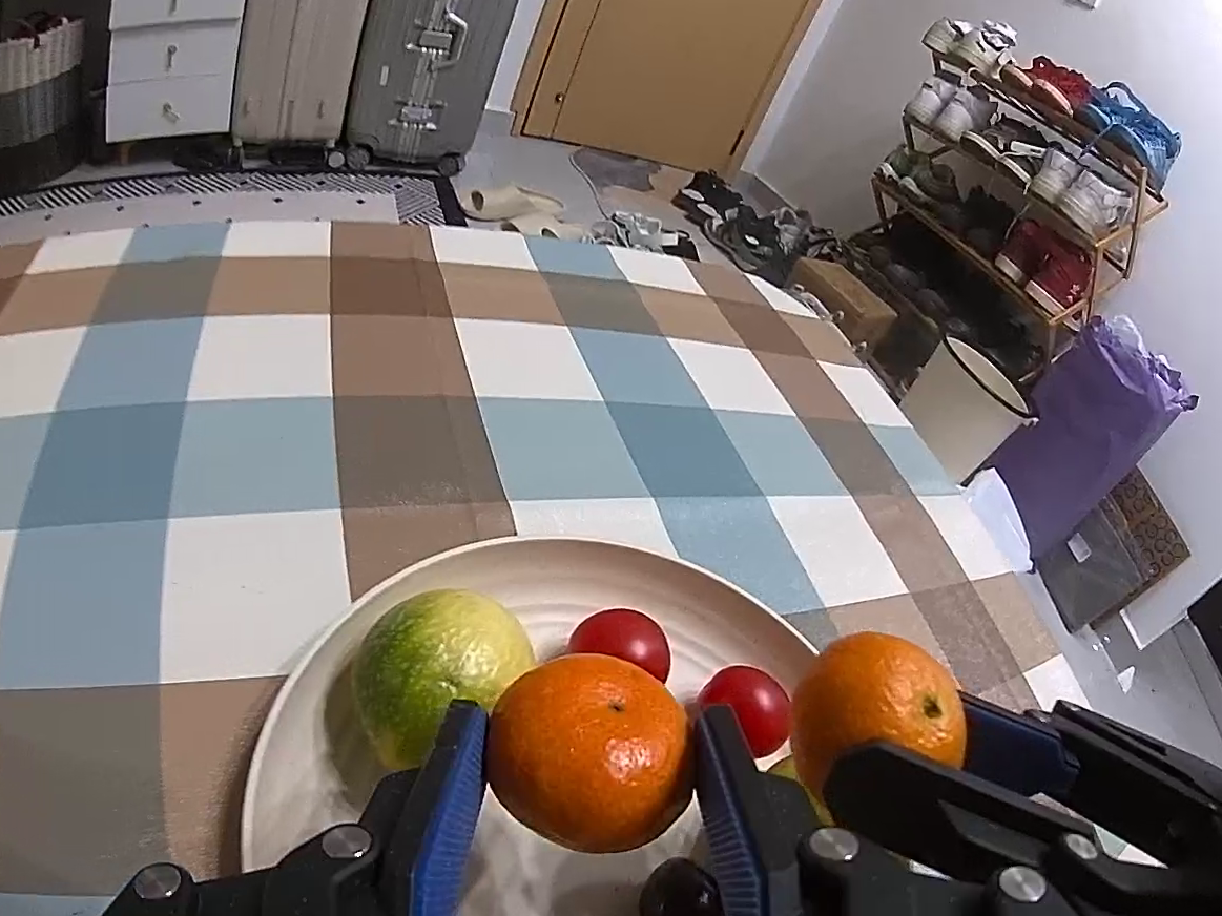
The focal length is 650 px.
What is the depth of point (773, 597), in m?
0.268
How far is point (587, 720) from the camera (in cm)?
11.2
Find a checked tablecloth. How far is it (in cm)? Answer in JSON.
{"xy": [190, 422], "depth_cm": 22.2}
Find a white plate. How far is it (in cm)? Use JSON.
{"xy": [291, 767], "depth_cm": 14.6}
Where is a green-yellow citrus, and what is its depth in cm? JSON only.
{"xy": [442, 661], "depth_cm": 14.7}
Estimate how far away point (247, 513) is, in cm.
20.7
